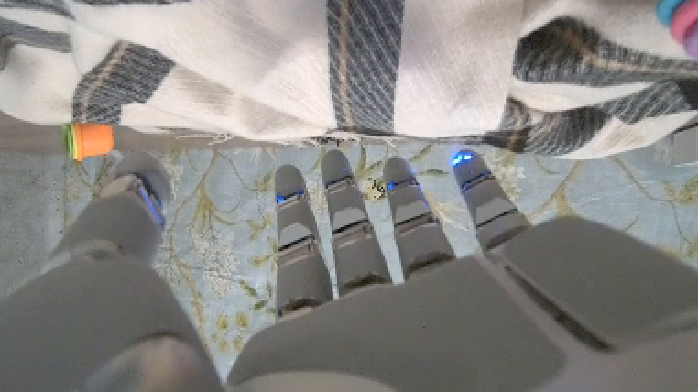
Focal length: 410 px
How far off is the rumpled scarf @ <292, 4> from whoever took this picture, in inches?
7.0

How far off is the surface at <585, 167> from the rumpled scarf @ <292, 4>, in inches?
23.9

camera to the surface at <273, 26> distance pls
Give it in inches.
7.3

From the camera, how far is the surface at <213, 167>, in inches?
33.7

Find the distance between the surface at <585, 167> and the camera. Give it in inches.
25.5

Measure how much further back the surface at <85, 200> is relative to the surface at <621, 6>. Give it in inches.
32.0

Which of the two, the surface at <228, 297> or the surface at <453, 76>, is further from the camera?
surface at <228, 297>

